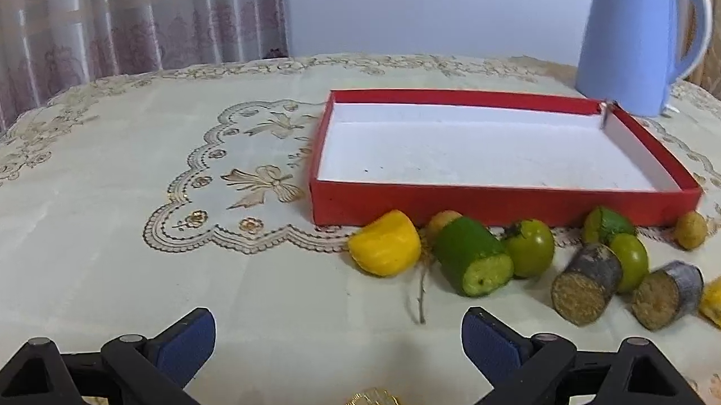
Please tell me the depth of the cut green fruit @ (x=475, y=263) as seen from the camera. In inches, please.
Close to 8.2 in.
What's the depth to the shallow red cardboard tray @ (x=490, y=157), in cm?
The shallow red cardboard tray @ (x=490, y=157) sits about 35.4 cm away.
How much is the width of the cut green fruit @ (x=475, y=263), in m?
About 0.036 m across.
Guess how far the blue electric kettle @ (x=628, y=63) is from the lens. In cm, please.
45.2 cm.
